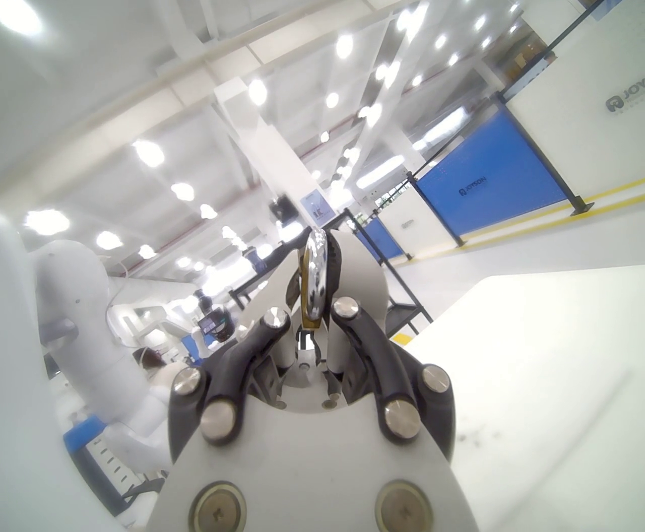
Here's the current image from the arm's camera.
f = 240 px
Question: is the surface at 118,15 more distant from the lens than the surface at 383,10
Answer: No.

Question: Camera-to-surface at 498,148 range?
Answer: 2.12 meters.

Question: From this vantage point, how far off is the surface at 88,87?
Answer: 2.98 meters.

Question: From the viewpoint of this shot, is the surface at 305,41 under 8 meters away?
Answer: Yes.

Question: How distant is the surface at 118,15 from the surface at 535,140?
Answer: 4.61 meters.

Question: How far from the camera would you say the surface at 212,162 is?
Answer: 4.91 meters.

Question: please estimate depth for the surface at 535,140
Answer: 1.81 meters.

